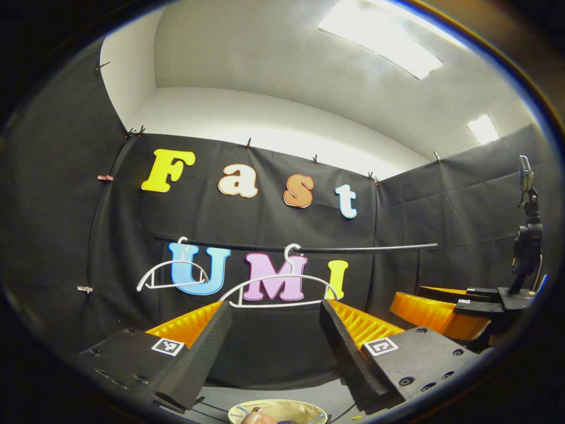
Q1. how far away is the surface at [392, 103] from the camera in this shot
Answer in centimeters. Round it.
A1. That's 162 centimeters.

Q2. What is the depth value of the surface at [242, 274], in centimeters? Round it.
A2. It's about 88 centimeters away.

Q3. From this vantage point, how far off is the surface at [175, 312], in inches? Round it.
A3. Roughly 28 inches from the viewpoint.

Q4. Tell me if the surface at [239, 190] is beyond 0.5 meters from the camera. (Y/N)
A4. Y

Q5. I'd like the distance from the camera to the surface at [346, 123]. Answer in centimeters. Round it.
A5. Approximately 200 centimeters.

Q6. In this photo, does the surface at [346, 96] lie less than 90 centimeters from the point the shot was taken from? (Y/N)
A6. N

